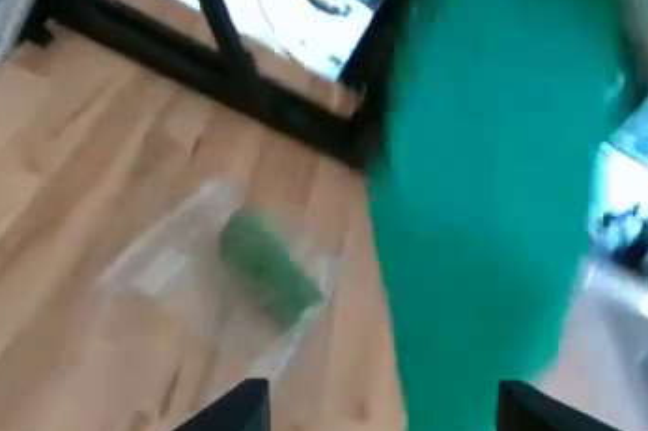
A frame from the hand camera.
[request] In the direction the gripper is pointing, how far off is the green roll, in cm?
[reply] 38.5
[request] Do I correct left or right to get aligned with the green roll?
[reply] left
